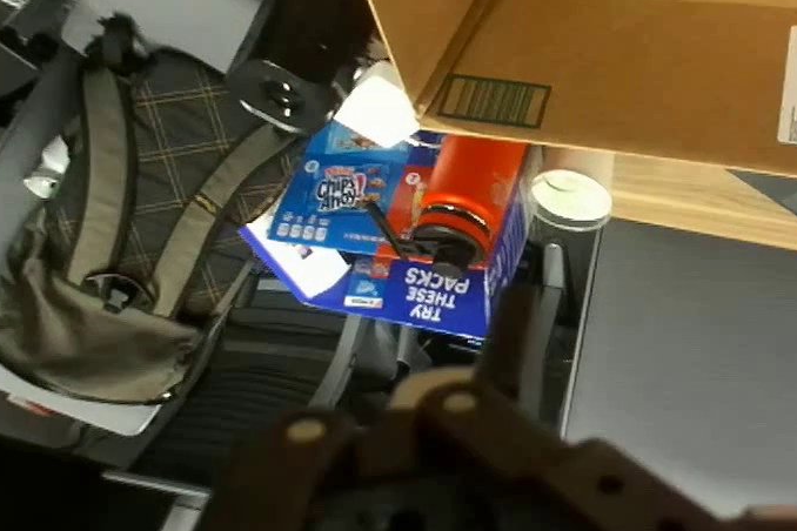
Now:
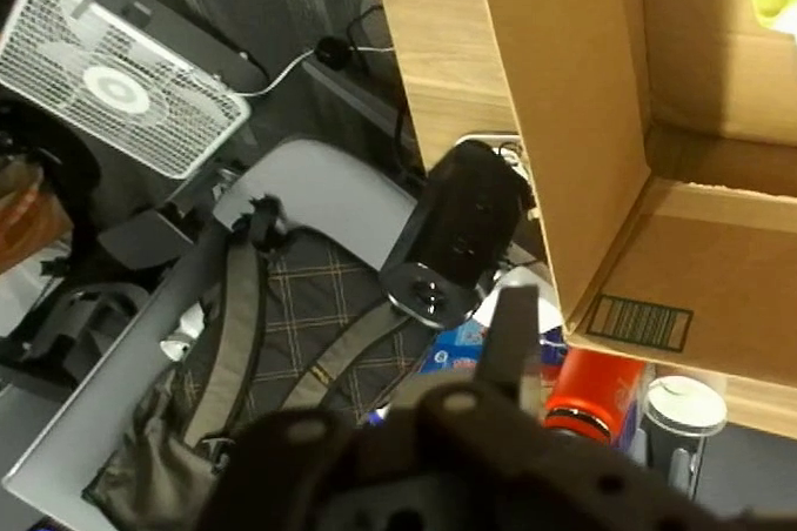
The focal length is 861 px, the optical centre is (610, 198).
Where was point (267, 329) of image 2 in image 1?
[140, 159]
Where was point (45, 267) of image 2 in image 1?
out of view
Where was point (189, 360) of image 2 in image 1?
[59, 196]
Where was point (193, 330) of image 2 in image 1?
[58, 165]
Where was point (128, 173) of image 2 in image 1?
out of view
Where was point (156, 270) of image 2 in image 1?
[7, 103]
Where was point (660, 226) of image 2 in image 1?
out of view
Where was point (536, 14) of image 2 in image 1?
out of view
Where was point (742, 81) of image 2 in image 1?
out of view
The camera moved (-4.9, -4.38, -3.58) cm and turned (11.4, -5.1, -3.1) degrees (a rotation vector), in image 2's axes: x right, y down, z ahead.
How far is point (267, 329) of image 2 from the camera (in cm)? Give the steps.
Same point in image 1: (140, 159)
Lens distortion: small
Without the rotation = (140, 159) rotated by (-11.4, 5.1, 3.1) degrees = (230, 307)
Disparity in x = 230 - 267 = -37 px
Pixels from centre = 230 - 610 = -380 px
Depth = (focal length * move right - pixels from centre * move ahead) / disparity = (861 * (-4.9) - (-380) * (-3.58)) / (-37) = (-4218.9 - 1360.4) / (-37) = -5579.3 / (-37) = 150.8 cm
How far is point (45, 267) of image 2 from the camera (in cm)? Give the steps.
Same point in image 1: out of view, so can't triangulate
Depth by eye: about 300.6 cm
